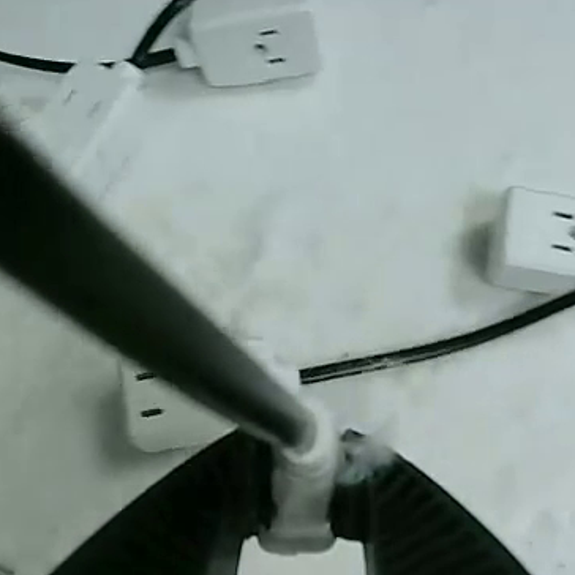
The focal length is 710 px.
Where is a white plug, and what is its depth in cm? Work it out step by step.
Position in the image: (251, 35)
Edge pixels: (174, 46), (312, 22)
Span in pixels = √((312 − 174)² + (46 − 22)²) = 140 px
Actual span ≈ 5.3 cm
Depth = focal length × actual span ÷ span in pixels = 710 × 5.3 ÷ 140 = 26.9 cm
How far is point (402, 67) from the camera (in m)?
0.28
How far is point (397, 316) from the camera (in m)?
0.25
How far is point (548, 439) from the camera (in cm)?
23.0
